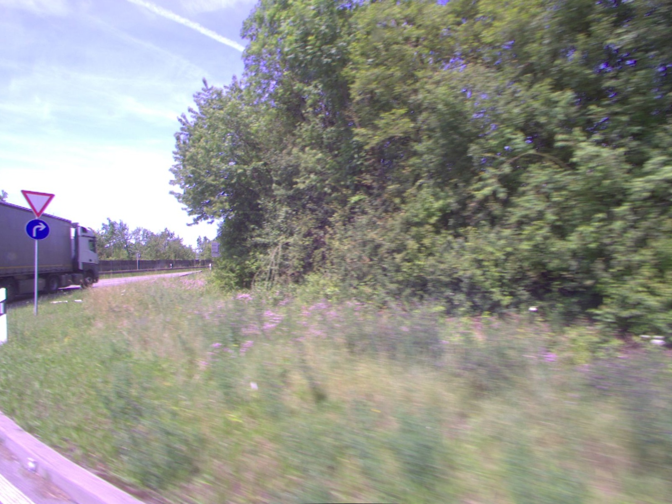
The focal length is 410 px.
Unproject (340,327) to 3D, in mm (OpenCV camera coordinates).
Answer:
(73, 1154, 6551)

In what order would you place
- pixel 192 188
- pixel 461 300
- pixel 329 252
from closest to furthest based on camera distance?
pixel 461 300 < pixel 329 252 < pixel 192 188

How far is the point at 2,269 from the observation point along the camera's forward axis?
1660 centimetres

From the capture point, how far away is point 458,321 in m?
8.88

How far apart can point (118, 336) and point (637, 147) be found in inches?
377

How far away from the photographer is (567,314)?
25.3 ft

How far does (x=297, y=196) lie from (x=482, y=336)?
1209 centimetres

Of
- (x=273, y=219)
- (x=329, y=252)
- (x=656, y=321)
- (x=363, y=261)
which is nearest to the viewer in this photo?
(x=656, y=321)

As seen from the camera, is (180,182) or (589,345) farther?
(180,182)

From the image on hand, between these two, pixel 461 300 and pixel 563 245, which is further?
pixel 461 300

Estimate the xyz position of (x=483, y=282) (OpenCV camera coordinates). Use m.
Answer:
(3.09, 0.62, 8.53)

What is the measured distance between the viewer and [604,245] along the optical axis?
6878 millimetres

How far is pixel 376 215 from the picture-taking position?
12.1 metres

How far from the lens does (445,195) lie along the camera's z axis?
9.95 metres

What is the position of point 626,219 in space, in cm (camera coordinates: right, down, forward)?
(492, -53, 685)

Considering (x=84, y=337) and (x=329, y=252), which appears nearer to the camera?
(x=84, y=337)

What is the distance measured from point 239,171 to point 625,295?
44.4ft

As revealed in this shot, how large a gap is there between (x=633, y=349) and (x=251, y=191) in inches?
656

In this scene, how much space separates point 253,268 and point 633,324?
13245 millimetres

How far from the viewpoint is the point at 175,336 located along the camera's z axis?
650 centimetres

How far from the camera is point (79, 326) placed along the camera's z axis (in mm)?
9265

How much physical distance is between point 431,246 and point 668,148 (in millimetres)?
4612

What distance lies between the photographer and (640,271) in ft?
21.0
